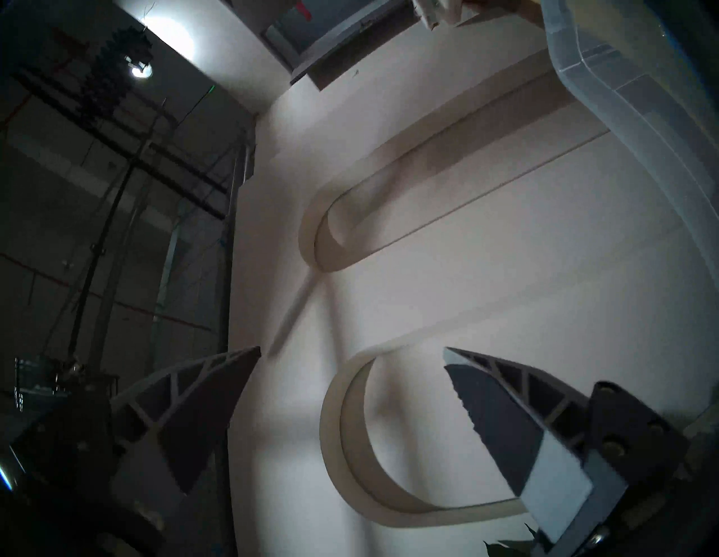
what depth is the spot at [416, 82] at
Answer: 1.84m.
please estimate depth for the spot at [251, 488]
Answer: 1.44m.
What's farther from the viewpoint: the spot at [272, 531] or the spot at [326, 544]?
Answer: The spot at [272, 531].
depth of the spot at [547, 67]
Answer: 1.43m.
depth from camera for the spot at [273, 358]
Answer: 1.69m.
